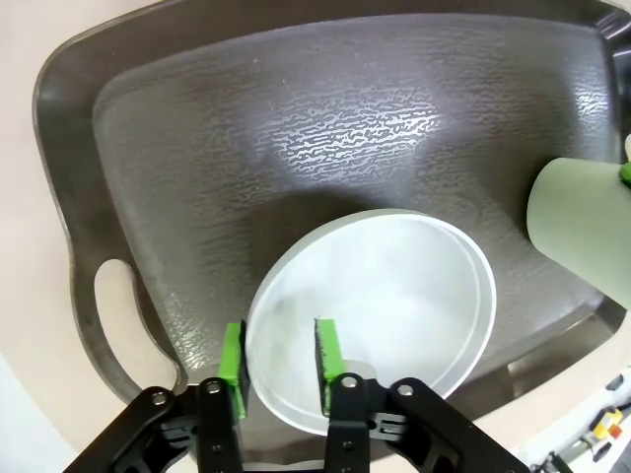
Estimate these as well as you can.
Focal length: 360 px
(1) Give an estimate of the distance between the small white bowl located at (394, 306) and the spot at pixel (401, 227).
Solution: 0.046 m
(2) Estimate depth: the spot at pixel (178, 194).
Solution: The camera is 0.163 m from the spot at pixel (178, 194).
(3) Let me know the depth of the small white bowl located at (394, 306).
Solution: The camera is 0.184 m from the small white bowl located at (394, 306).
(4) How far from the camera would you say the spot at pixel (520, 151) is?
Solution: About 0.189 m.
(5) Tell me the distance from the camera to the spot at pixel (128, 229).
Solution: Somewhere near 0.162 m.
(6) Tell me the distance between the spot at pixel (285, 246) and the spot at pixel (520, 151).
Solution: The distance is about 0.152 m.
